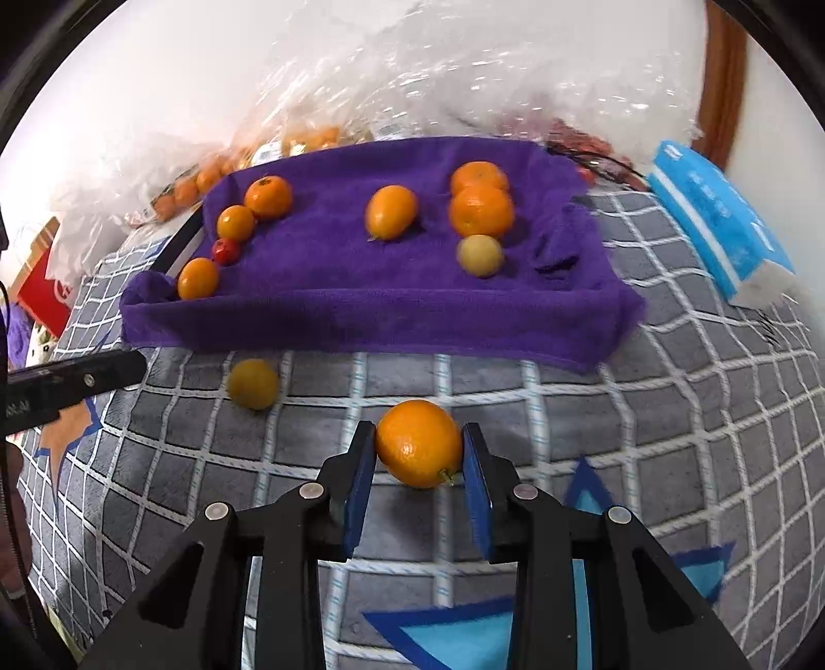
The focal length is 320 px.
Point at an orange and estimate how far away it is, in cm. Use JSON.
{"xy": [416, 436], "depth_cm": 10.1}
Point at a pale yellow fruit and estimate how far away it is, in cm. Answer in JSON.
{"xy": [479, 254], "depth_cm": 16.4}
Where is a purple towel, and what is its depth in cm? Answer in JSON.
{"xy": [565, 301], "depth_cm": 12.6}
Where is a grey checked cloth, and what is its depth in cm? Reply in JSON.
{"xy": [671, 394], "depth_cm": 12.2}
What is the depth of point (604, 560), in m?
0.05
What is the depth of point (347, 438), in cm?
13.9
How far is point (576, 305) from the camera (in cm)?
12.6
